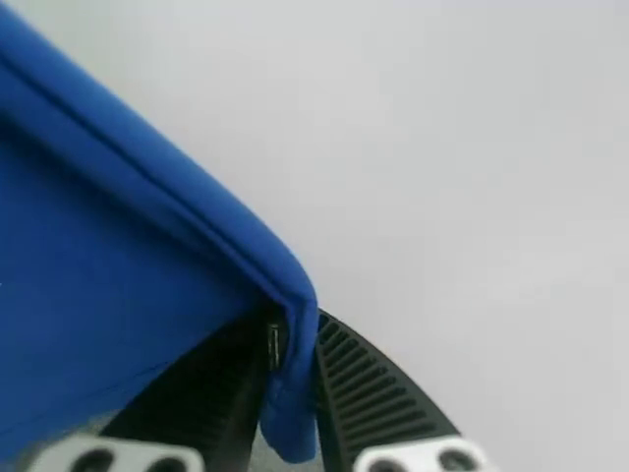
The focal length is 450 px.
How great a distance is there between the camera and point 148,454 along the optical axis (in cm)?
7.1

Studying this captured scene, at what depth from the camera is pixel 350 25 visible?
21.7 cm

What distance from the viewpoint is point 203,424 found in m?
0.084

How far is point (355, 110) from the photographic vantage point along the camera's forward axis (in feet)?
0.730

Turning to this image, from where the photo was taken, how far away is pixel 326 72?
0.717ft

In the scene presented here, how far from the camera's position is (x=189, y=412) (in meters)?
0.086

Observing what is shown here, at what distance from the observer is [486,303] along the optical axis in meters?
0.248

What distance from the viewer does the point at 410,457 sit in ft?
0.243

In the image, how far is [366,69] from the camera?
22.0 cm

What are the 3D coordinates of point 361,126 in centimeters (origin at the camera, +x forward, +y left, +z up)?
(22.4, -2.5, 5.3)

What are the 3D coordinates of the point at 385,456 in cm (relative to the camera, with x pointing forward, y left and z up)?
(7.5, -1.2, -3.7)
